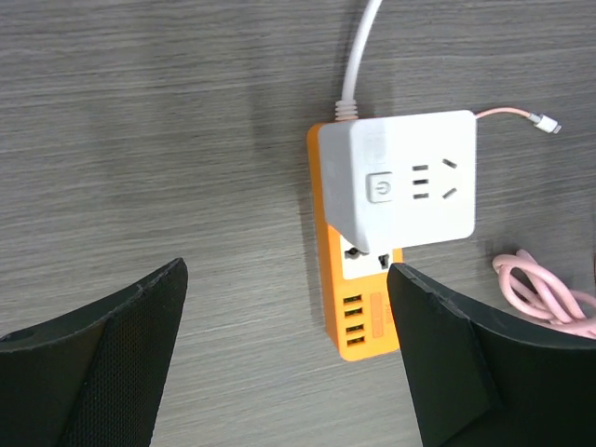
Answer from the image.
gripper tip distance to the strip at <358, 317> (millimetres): 110
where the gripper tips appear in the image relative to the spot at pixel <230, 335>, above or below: above
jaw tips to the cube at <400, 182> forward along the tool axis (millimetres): 35
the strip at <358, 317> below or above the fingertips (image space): below
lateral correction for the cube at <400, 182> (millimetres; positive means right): +48
